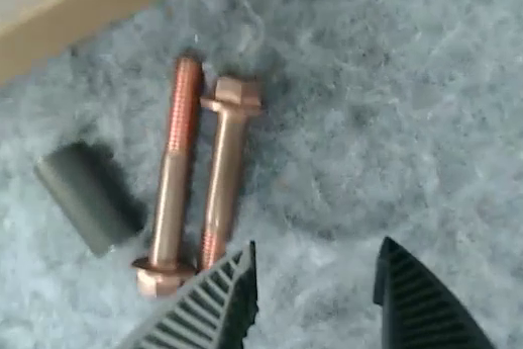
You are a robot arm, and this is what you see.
1. If I'm looking through this camera, how far away is the loose dark sleeve seen at 87,196? In metres, please. Number only.
0.145
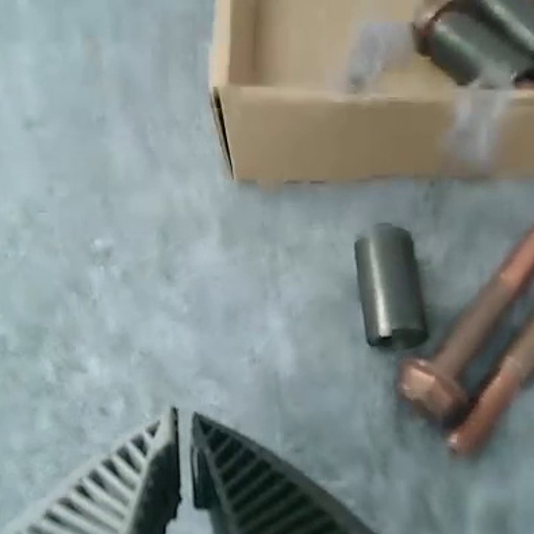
2. If I'm looking through this camera, how far away is the dark sleeve seen at 390,285? In metres, please. Number only.
0.174
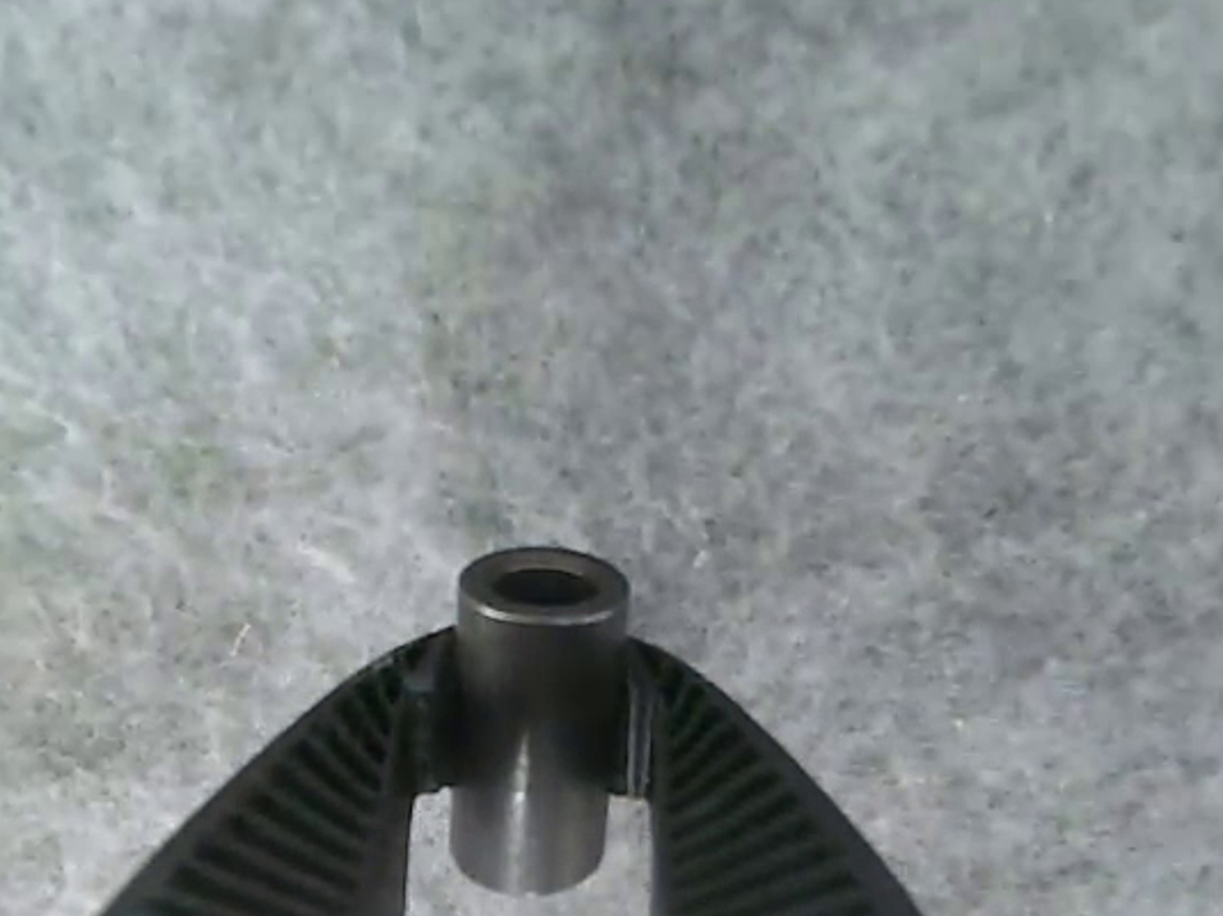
3. If I'm looking through this camera, how far away is the dark sleeve seen at 537,740? In metres, please. Number only.
0.111
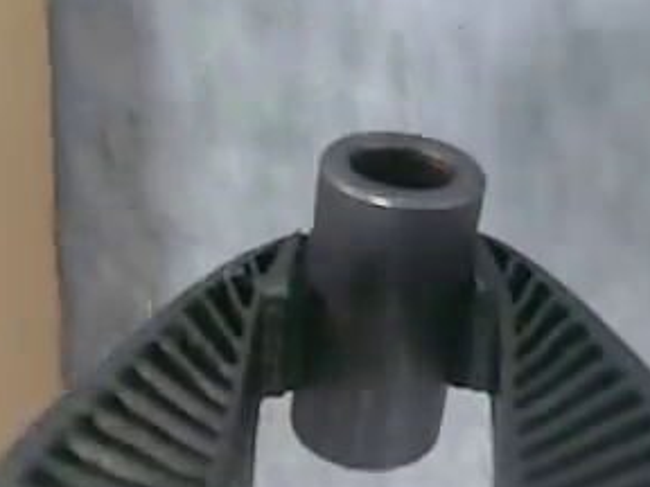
4. If I'm looking through this camera, how far away is the dark sleeve seen at 387,316? In metres, please. Number only.
0.114
